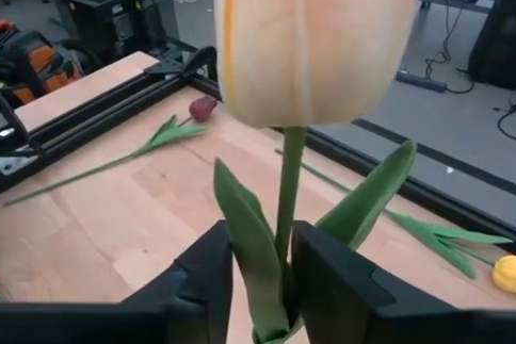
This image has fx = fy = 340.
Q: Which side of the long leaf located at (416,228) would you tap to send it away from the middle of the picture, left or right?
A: left
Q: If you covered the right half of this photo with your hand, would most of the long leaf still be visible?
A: no
